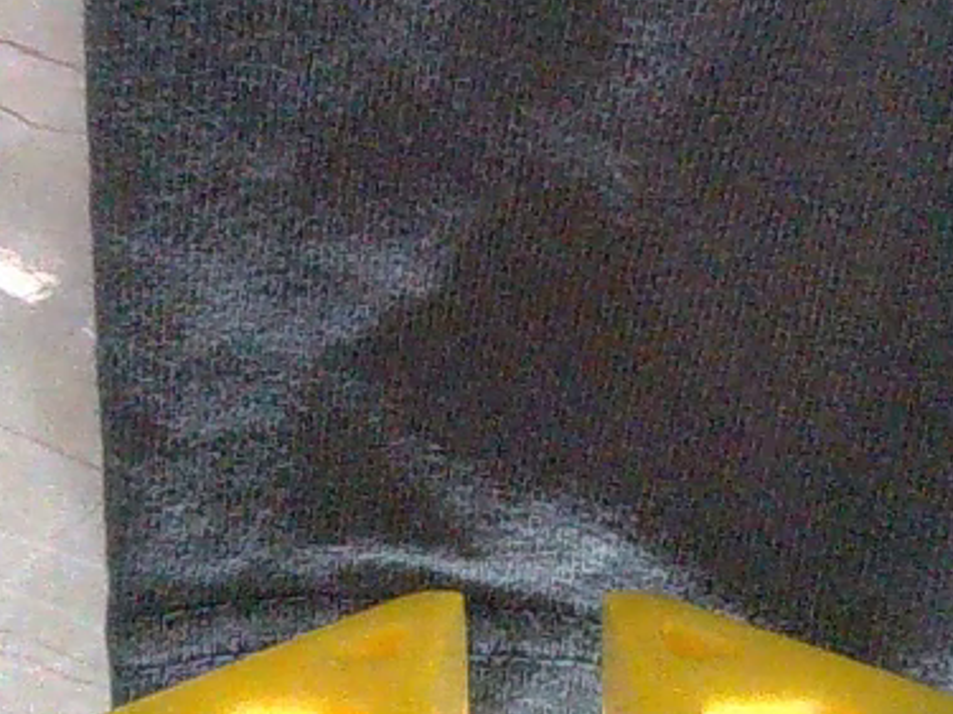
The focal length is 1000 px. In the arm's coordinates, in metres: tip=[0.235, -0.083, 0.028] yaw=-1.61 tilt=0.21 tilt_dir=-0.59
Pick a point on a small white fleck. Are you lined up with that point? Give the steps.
Small white fleck: pixel (11, 270)
Spot straight below the gripper: (526, 598)
Error right in the picture ~ -0.047 m
Error up in the picture ~ 0.034 m
Picture right, in the arm's axes = (cos(yaw), sin(yaw)) = (cos(-1.61), sin(-1.61)) = (-0.039, -0.999)
Picture up, in the arm's axes = (-sin(yaw), cos(yaw)) = (0.999, -0.039)
Move = error right * picture right + error up * picture up = -0.047 * (-0.039, -0.999) + 0.034 * (0.999, -0.039) = (0.036, 0.046) m
Target = tip + move = (0.235, -0.083) + (0.036, 0.046) = (0.271, -0.037) m
Length of the move = sqrt(0.036**2 + 0.046**2) = 0.058 m
Lined up (within 0.02 m)? 0.058 >= 0.02, so no
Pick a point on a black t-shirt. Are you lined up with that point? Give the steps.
Black t-shirt: pixel (745, 163)
Spot straight below the gripper: (526, 598)
Error right in the picture ~ 0.020 m
Error up in the picture ~ 0.044 m
Picture right, in the arm's axes = (cos(yaw), sin(yaw)) = (cos(-1.61), sin(-1.61)) = (-0.039, -0.999)
Picture up, in the arm's axes = (-sin(yaw), cos(yaw)) = (0.999, -0.039)
Move = error right * picture right + error up * picture up = 0.020 * (-0.039, -0.999) + 0.044 * (0.999, -0.039) = (0.043, -0.022) m
Target = tip + move = (0.235, -0.083) + (0.043, -0.022) = (0.278, -0.105) m
Length of the move = sqrt(0.043**2 + (-0.022)**2) = 0.048 m
Lined up (within 0.02 m)? 0.048 >= 0.02, so no
